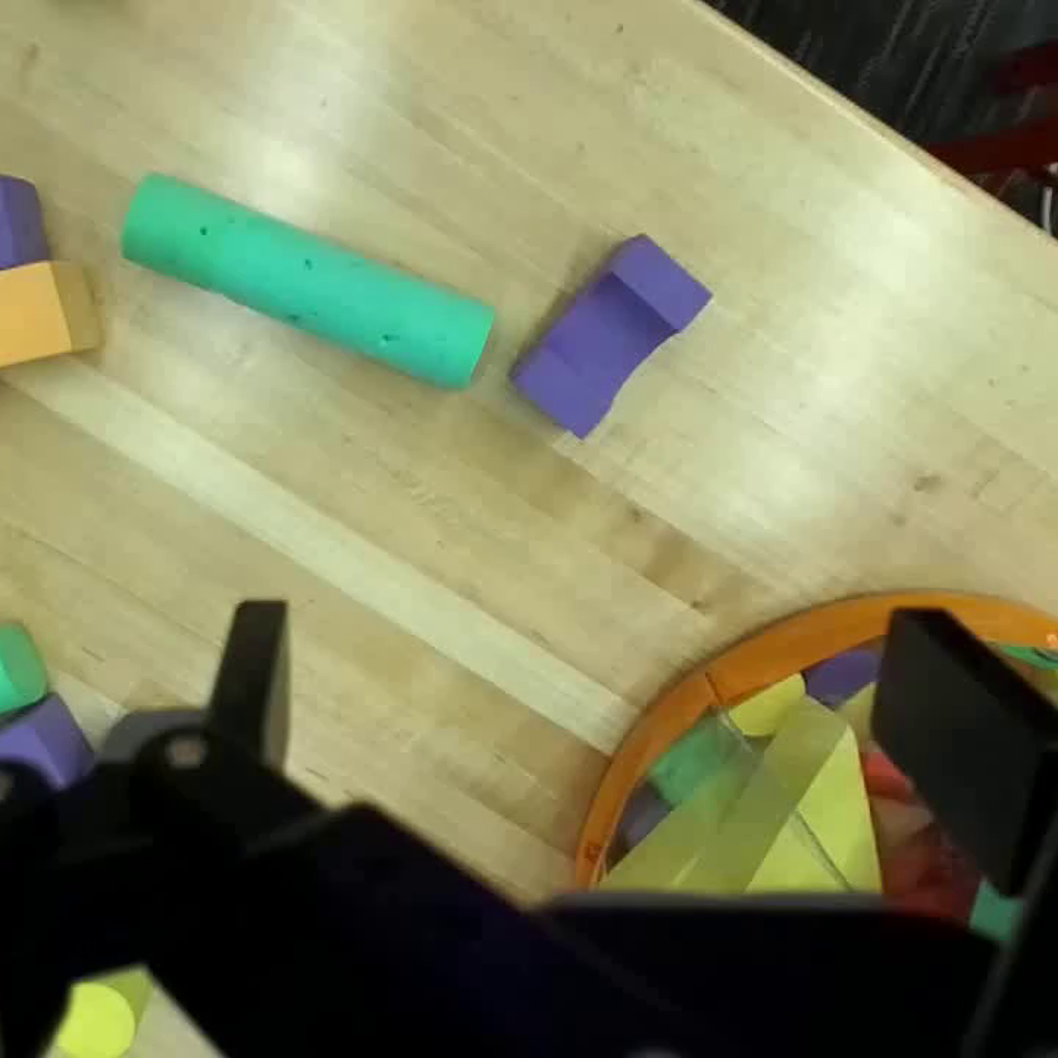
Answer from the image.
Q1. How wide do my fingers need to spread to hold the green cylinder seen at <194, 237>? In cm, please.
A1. 3.7 cm.

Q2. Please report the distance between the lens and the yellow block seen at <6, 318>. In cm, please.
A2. 44.8 cm.

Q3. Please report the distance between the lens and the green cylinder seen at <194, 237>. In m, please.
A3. 0.442 m.

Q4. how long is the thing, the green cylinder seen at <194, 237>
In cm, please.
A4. 15.5 cm.

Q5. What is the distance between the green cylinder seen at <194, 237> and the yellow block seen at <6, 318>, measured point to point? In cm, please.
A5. 8.5 cm.

